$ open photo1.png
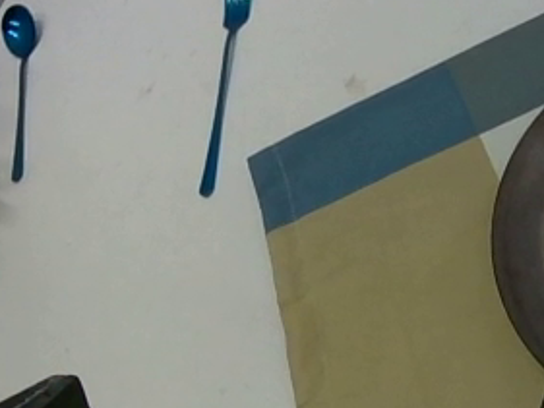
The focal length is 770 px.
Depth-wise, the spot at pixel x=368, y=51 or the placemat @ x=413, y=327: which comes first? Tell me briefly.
The placemat @ x=413, y=327, I think.

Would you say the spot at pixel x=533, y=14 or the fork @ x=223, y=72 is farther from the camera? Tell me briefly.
Farther: the fork @ x=223, y=72

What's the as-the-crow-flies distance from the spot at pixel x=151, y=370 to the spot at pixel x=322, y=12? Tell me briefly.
Roughly 29.2cm.

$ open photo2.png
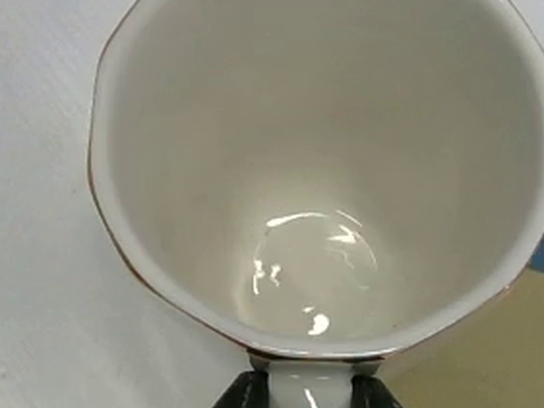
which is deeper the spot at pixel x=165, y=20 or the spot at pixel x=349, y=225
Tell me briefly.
That's the spot at pixel x=349, y=225.

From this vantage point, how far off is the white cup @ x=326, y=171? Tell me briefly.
Maybe 18.1cm.

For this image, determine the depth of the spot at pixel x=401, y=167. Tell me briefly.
It's about 16.9cm away.

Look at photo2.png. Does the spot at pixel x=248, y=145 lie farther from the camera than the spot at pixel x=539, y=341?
no

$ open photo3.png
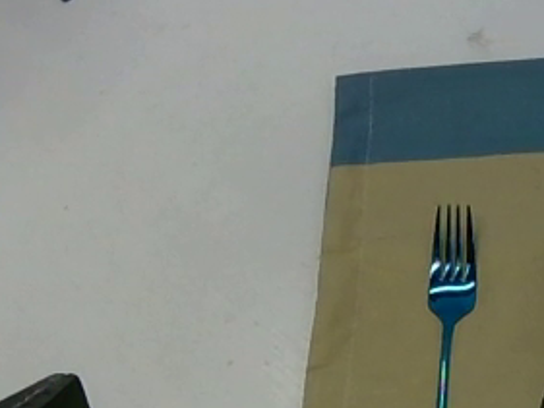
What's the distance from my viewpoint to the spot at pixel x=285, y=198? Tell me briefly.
I'd say 44.4cm.

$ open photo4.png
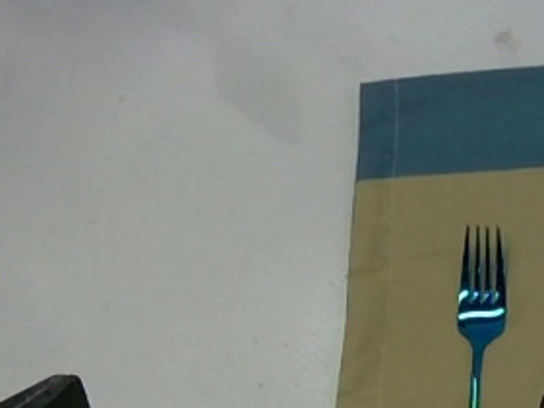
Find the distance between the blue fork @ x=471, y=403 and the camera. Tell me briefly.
Roughly 35.5cm from the viewpoint.

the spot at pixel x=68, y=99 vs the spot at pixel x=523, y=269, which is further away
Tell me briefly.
My answer is the spot at pixel x=68, y=99.

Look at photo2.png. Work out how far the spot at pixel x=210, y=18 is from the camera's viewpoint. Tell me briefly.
Depth: 14.8cm.

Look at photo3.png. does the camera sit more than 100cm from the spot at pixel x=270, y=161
no

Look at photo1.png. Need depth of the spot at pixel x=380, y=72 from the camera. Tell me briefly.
About 52.7cm.

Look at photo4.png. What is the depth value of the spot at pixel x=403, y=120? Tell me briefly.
Roughly 44.5cm.

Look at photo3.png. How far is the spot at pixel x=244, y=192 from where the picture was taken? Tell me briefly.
45.4cm or so.

